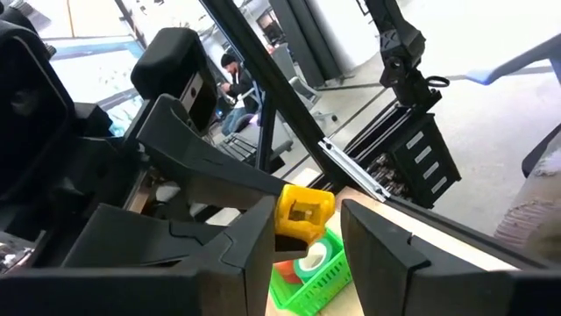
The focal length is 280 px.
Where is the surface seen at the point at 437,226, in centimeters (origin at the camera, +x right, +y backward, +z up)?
(20.3, -37.0, -8.7)

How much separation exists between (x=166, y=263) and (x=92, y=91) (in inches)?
37.25

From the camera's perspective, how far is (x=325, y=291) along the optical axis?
366mm

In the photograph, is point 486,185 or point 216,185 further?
point 486,185

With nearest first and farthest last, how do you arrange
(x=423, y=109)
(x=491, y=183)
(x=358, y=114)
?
(x=423, y=109), (x=491, y=183), (x=358, y=114)

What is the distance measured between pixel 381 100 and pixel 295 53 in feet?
4.707

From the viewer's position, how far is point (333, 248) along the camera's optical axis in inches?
15.22

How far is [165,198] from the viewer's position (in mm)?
141

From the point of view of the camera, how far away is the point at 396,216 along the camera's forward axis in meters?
0.425

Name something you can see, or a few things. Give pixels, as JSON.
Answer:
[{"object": "yellow ring", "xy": [301, 213]}]

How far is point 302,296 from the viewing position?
353 millimetres

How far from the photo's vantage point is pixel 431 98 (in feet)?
1.980

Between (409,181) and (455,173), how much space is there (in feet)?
0.441

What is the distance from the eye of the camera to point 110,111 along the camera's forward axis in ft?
2.746

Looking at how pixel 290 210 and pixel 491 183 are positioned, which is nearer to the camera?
pixel 290 210

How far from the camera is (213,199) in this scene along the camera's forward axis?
141 mm

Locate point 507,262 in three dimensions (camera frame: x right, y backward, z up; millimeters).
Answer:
(238, -297, -108)

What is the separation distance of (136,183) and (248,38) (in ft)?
1.212
